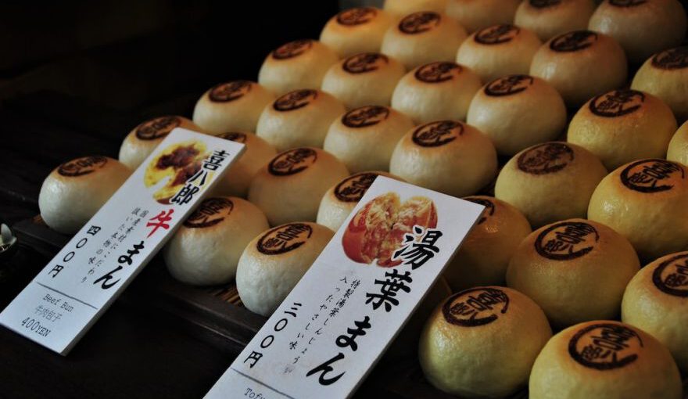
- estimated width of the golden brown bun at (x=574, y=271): 8.5 centimeters
